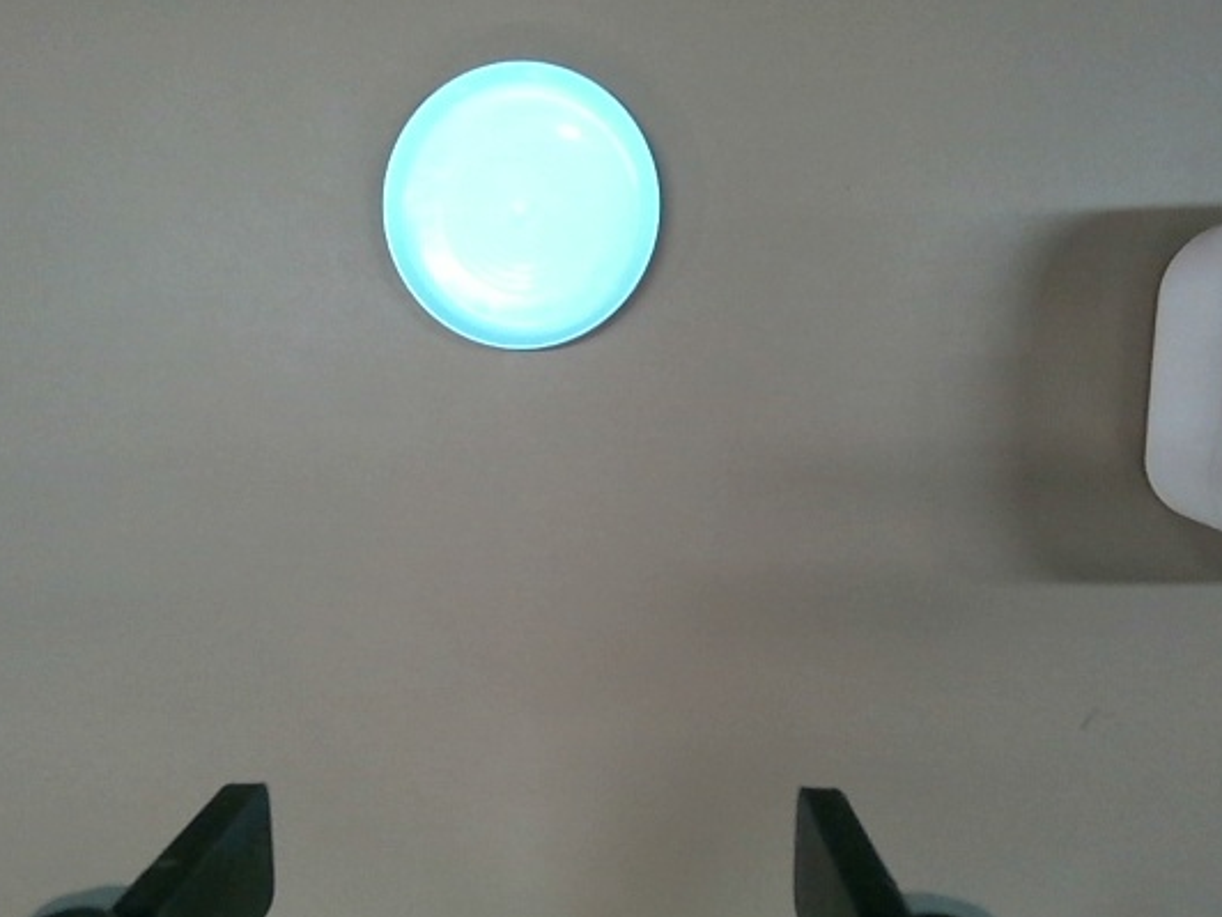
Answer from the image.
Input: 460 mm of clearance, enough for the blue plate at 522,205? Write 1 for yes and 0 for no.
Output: 1
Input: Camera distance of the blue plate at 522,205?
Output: 23.7 in
